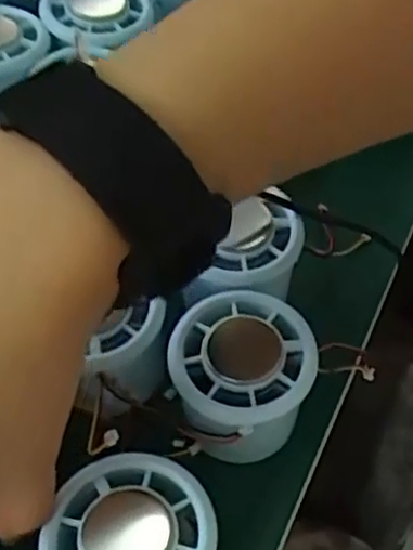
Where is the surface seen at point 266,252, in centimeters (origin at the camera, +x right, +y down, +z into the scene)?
(2.6, -0.9, 31.3)

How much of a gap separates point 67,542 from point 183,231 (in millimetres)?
120

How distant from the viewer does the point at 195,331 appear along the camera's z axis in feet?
0.965

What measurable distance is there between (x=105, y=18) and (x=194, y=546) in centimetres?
27.5

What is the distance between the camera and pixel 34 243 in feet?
0.561

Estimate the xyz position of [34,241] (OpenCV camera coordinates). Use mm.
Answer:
(-39, -7, 171)

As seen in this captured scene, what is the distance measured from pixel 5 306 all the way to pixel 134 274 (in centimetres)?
3.4

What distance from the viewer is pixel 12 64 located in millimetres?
370

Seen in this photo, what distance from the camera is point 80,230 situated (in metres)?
0.169

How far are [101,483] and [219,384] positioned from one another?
0.186ft

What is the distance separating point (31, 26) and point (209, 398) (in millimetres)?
228

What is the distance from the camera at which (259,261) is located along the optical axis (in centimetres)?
31.2

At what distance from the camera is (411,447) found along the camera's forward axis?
478 mm

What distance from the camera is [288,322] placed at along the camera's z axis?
292 millimetres

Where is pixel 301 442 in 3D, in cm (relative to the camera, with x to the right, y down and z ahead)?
(4.3, 7.5, 32.2)

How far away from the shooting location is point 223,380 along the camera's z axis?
27.6 centimetres

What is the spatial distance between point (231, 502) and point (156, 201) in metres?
0.173

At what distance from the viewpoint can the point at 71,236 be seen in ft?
0.558
